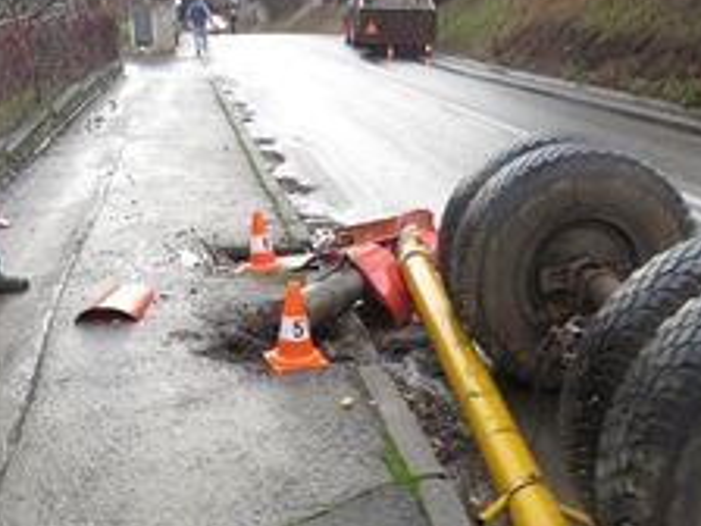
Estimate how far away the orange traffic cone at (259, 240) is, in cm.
709.0
